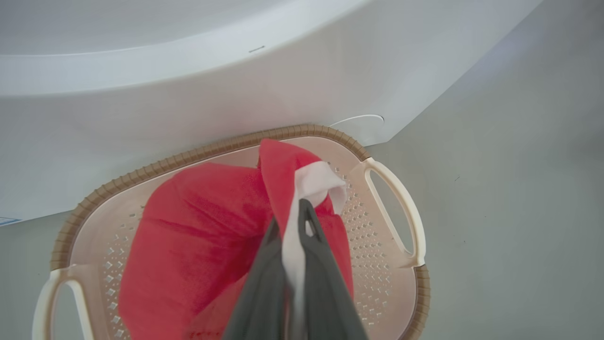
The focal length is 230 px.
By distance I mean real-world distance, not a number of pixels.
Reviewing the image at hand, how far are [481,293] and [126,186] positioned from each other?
1.518 feet

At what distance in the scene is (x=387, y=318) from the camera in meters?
0.21

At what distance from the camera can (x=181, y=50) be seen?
128 mm

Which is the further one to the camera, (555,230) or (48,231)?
(555,230)

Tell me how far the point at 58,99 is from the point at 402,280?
28.3cm

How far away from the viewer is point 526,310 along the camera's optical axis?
12.73 inches

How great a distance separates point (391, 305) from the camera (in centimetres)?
21.1

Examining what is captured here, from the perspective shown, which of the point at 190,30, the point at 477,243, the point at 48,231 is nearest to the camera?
the point at 190,30

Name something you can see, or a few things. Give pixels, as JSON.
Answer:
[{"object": "clothes", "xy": [197, 236]}, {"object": "basket", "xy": [396, 207]}]

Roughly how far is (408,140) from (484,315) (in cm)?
28.1

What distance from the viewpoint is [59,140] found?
14.7 cm

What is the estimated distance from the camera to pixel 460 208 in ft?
1.20

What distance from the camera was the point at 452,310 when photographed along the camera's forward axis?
30.8cm

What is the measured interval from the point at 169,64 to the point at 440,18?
17.3cm

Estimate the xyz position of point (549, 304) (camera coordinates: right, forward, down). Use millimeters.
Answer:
(389, 332, 222)

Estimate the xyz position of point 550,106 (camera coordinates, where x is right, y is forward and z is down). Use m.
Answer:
(0.565, 0.490, -0.132)

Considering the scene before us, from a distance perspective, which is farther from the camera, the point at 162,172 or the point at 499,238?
the point at 499,238

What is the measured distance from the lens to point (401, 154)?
15.11 inches
